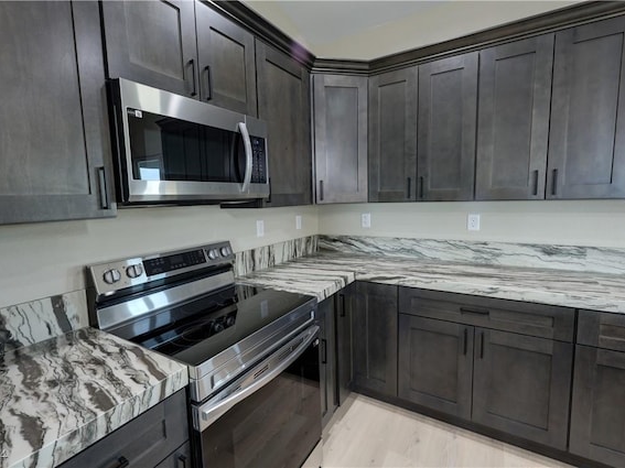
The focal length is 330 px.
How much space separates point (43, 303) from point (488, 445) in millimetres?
2283

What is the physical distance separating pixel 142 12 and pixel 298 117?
41.9 inches

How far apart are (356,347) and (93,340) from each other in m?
1.53

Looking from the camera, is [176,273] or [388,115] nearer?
[176,273]

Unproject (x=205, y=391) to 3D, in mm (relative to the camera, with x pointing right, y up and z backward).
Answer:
(-327, -480, -979)

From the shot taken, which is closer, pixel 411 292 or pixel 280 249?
pixel 411 292

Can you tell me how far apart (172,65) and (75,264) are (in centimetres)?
86

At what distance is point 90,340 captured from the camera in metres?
1.13

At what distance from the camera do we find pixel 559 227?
209cm

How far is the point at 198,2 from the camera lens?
4.37 feet

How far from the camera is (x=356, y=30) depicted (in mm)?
2578

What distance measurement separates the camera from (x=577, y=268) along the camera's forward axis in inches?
81.1

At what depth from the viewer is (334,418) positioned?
6.79 ft

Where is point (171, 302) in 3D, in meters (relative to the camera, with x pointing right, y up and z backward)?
(-0.65, -0.32, -1.48)

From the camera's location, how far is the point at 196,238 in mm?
1754

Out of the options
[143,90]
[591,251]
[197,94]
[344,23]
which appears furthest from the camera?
[344,23]

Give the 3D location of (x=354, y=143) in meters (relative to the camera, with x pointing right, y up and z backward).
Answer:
(0.29, 0.64, -2.31)

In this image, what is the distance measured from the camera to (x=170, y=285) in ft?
4.94

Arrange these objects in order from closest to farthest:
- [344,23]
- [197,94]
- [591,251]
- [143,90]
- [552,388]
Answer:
[143,90] < [197,94] < [552,388] < [591,251] < [344,23]

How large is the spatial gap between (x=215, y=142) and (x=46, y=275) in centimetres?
81

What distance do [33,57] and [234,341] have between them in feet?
3.32

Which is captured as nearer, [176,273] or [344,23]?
[176,273]

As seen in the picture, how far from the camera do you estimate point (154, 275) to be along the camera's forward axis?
143cm
